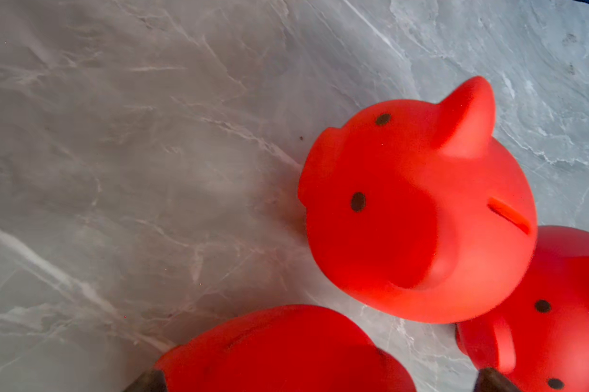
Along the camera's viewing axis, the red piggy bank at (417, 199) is 12 centimeters out.
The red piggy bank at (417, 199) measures 10 centimeters across.
